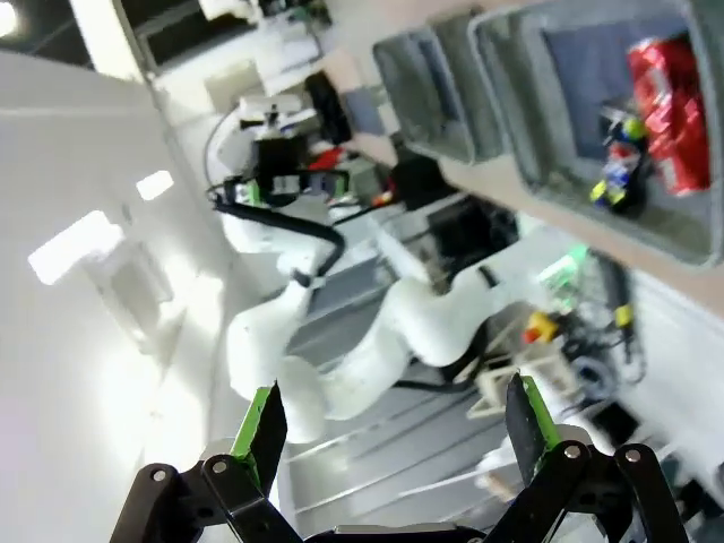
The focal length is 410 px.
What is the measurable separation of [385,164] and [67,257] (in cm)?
192.7

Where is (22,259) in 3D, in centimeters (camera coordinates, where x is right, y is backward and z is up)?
(-173.6, -163.3, 12.4)

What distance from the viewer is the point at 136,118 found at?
4205 mm

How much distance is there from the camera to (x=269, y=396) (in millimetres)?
135

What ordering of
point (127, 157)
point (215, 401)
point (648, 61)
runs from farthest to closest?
1. point (127, 157)
2. point (215, 401)
3. point (648, 61)

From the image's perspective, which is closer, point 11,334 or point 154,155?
point 11,334

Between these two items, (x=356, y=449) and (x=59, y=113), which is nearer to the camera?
(x=59, y=113)

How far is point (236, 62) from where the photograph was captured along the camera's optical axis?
507.4 cm

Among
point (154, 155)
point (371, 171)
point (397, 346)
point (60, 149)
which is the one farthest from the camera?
point (154, 155)

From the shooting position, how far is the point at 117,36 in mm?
4391

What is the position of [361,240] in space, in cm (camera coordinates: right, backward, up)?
(1.4, -280.1, 29.3)

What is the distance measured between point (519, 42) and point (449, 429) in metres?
3.94

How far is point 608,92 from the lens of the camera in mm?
328

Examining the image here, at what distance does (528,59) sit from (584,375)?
78.8 cm

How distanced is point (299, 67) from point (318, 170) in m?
5.55

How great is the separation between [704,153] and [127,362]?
8.790ft

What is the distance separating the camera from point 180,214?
14.676 feet

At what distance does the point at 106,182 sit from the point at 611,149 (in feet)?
11.77

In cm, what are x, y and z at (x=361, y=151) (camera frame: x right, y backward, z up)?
(1.2, -224.7, 74.2)

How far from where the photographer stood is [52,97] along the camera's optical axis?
2.38 meters

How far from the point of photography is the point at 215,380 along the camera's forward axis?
3.28 meters

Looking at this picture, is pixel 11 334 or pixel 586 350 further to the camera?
pixel 11 334

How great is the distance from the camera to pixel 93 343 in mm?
1987
